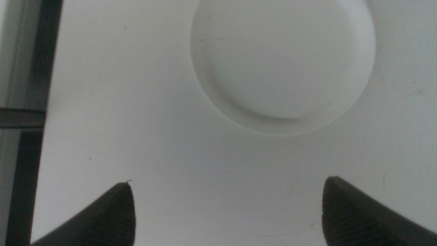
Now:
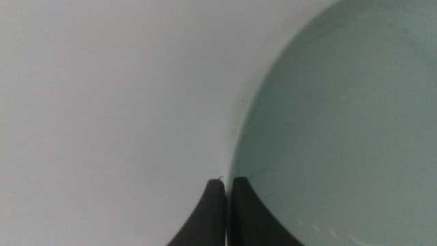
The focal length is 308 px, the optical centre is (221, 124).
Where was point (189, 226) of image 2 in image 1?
on the gripper
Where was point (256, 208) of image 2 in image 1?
on the gripper
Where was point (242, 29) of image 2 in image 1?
out of view
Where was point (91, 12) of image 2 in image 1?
out of view
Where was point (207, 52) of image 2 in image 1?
out of view
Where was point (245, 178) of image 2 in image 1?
on the gripper
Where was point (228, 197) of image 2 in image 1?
on the gripper
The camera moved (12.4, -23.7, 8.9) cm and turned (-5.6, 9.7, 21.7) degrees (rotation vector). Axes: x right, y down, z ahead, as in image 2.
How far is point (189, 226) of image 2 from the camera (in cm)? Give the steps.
In image 1: it moves with the camera, so can't triangulate
Depth ≈ 8.3 cm
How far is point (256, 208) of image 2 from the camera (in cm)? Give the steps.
In image 1: it moves with the camera, so can't triangulate
Depth ≈ 9.1 cm
